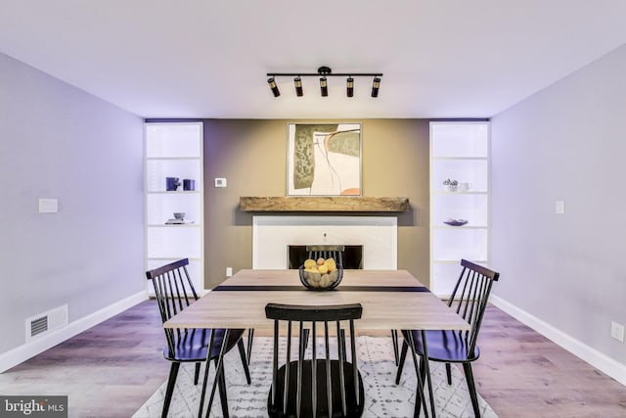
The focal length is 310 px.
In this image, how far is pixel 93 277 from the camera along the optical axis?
10.4ft

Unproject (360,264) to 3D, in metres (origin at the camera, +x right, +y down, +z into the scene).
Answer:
(0.61, 0.71, 3.93)

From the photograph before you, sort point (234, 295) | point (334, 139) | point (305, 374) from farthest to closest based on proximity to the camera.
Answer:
point (334, 139) → point (234, 295) → point (305, 374)

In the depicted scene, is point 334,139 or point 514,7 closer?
point 514,7

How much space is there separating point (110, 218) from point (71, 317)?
105cm

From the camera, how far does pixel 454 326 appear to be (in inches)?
54.4

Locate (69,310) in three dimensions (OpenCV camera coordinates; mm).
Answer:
(-2254, 943, 2850)

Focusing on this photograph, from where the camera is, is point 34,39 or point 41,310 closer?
point 34,39

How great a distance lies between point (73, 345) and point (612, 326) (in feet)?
14.2

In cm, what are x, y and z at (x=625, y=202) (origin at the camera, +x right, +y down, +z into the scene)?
(217, -5, 214)

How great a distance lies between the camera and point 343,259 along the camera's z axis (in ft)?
12.9

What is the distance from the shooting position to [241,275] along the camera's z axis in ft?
7.72

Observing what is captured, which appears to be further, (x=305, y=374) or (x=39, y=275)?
(x=39, y=275)

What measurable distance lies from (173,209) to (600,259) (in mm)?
4512

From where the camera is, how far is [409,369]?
7.48 ft

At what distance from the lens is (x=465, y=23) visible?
6.17 ft

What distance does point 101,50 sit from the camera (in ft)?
7.29

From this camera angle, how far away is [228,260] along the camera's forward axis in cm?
402

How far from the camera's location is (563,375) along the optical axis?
2238 mm

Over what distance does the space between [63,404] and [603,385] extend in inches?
140

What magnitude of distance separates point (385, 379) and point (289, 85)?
2556mm

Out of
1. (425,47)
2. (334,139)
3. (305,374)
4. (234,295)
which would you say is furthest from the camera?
(334,139)

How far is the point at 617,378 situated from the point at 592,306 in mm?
492
